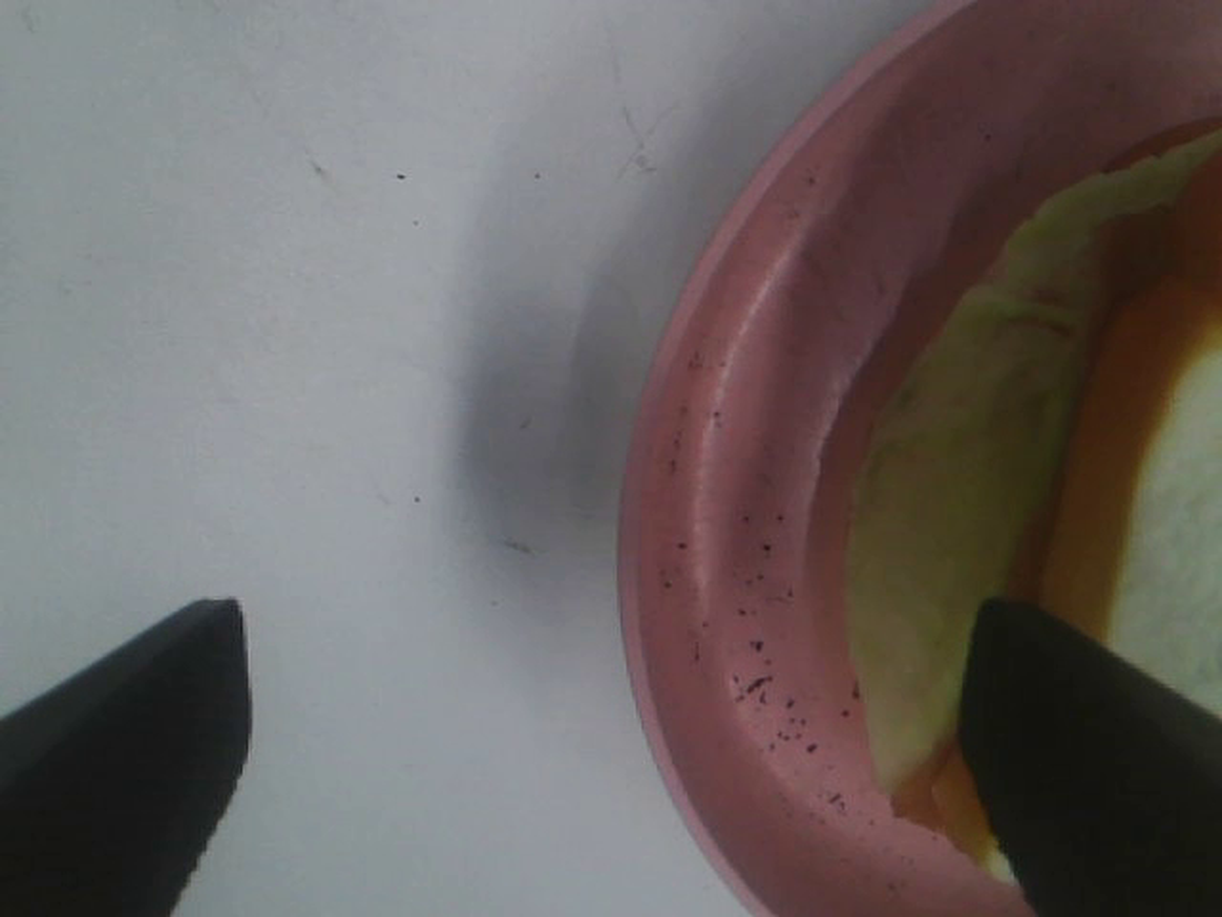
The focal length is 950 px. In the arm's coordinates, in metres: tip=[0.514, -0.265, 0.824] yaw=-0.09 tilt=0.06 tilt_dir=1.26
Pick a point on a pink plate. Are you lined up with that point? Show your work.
Pink plate: at (884, 205)
Going straight down, the gripper lands at: (599, 464)
Gap right in the picture: about 0.050 m
Gap up in the picture: about 0.053 m
Picture right, in the arm's axes = (cos(yaw), sin(yaw)) = (cos(-0.09), sin(-0.09)) = (0.996, -0.090)
Picture up, in the arm's axes = (-sin(yaw), cos(yaw)) = (0.090, 0.996)
Move = gap right * picture right + gap up * picture up = 0.050 * (0.996, -0.090) + 0.053 * (0.090, 0.996) = (0.055, 0.048) m
Target = tip + move = (0.514, -0.265) + (0.055, 0.048) = (0.569, -0.217) m
Length of the move = sqrt(0.055^2 + 0.048^2) = 0.073 m
Lined up (within 0.02 m)? 0.073 >= 0.02, so no
